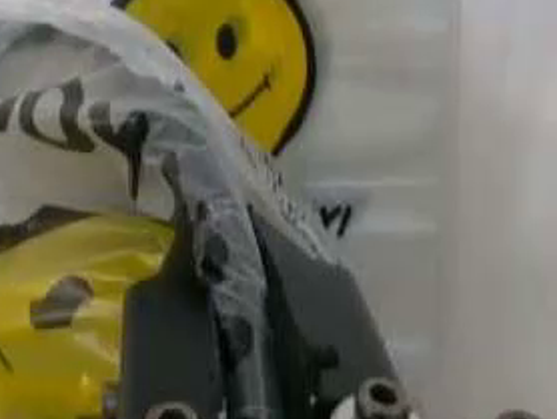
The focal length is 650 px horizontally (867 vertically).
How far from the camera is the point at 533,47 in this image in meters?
0.416

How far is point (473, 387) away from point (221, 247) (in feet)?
1.364

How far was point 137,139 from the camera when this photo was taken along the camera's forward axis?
131 mm

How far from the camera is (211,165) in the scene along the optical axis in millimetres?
132

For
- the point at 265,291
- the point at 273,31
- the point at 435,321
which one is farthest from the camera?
the point at 435,321

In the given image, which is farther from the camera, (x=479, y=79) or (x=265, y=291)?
(x=479, y=79)

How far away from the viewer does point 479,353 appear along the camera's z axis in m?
0.490

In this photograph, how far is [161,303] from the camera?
0.111 meters

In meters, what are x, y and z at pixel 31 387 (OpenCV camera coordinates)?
(-0.053, 0.029, 0.131)

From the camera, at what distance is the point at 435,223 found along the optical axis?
43.4 cm

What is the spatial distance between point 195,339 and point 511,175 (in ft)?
1.231

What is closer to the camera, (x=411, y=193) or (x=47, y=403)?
(x=47, y=403)

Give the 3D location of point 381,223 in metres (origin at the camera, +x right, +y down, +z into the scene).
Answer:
(0.063, 0.007, 0.439)

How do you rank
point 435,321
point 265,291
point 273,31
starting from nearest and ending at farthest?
point 265,291 < point 273,31 < point 435,321

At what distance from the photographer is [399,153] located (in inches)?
16.58

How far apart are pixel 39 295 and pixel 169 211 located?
3.4 centimetres

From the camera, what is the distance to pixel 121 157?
133 mm

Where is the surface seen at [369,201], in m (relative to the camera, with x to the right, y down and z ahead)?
(0.055, -0.003, 0.435)

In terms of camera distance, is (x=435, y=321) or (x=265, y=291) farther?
(x=435, y=321)

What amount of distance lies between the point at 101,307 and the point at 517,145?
35.7cm

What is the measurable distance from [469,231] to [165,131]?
357mm

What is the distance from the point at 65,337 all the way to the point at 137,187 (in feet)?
0.094

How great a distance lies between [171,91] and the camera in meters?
0.137
